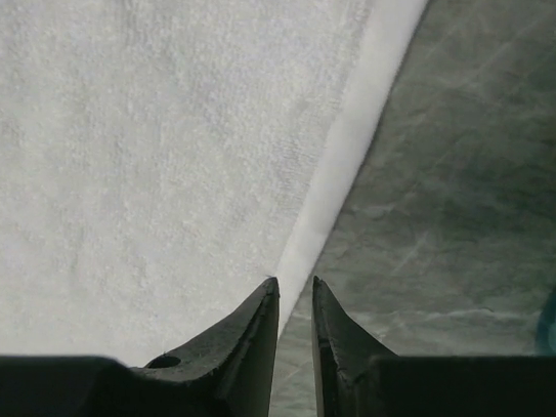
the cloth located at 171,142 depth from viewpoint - 0.16 metres
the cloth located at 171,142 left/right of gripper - left
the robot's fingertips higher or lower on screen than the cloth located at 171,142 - lower
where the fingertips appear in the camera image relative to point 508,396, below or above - above
